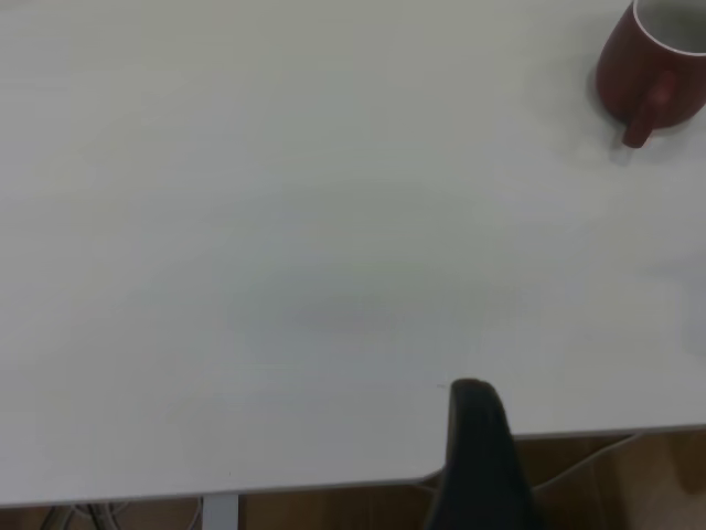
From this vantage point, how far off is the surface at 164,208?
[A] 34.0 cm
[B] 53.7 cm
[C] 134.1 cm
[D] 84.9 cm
[B] 53.7 cm
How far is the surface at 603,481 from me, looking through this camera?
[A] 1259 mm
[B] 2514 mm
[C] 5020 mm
[A] 1259 mm
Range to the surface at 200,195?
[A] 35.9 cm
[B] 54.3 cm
[B] 54.3 cm
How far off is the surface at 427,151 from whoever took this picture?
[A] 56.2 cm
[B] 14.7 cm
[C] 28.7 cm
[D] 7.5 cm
[A] 56.2 cm
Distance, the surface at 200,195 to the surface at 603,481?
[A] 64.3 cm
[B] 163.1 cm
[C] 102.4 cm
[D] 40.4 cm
[C] 102.4 cm
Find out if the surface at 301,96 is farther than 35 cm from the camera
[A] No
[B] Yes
[B] Yes
